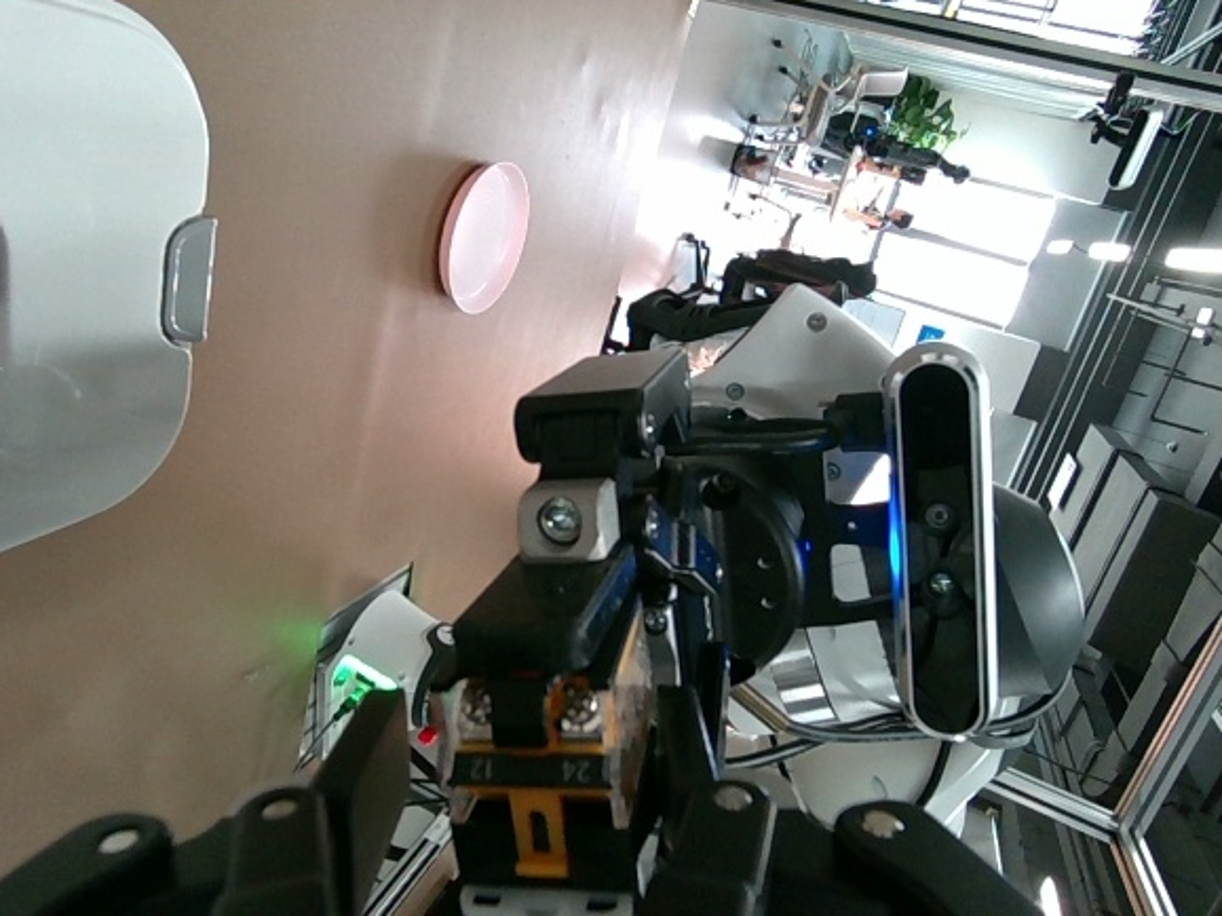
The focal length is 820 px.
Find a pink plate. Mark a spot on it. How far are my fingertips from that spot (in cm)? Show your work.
Where the fingertips would meet: pixel (533, 727), depth ≈ 16.4 cm
Pink plate: pixel (490, 207), depth ≈ 89.9 cm
Forward = object depth - fingertip depth = 89.9 - 16.4 = 73.5 cm
Right of the fingertips ≈ -9.3 cm
Down from the fingertips ≈ -29.4 cm
Total distance = sqrt(forward^2 + right^2 + down^2) = sqrt(73.5^2 + (-9.3)^2 + (-29.4)^2) = 79.7 cm
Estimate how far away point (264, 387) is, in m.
0.69
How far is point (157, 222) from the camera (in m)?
0.36
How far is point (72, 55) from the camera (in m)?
0.31
